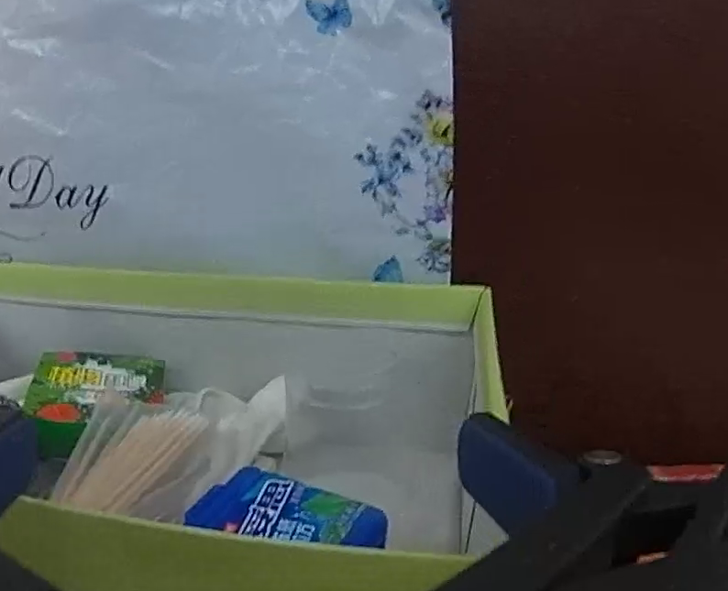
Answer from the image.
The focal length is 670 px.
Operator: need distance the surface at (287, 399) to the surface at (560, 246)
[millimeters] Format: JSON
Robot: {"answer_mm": 136}
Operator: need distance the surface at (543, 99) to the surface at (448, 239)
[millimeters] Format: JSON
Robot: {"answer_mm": 72}
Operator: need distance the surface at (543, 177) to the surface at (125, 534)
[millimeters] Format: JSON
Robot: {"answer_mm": 214}
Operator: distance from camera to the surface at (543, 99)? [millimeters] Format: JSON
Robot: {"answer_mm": 269}
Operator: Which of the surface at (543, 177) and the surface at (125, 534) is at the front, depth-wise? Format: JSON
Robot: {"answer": "surface at (125, 534)"}
